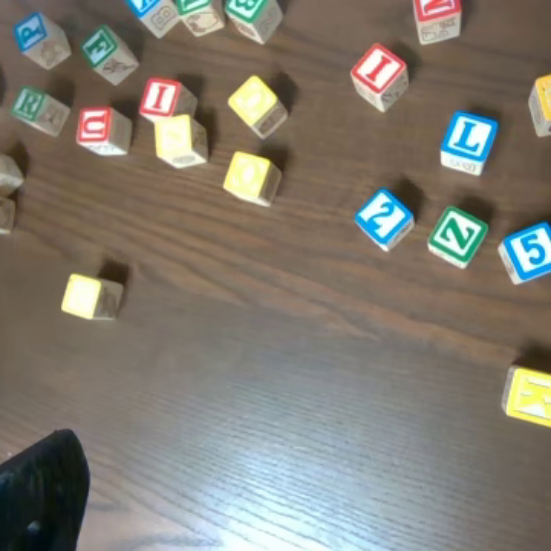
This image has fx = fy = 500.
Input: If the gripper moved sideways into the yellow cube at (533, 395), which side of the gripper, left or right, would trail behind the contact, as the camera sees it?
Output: left
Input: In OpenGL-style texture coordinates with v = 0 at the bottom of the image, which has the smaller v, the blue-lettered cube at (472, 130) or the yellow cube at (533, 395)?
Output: the yellow cube
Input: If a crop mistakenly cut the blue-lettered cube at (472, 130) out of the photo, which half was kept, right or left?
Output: left
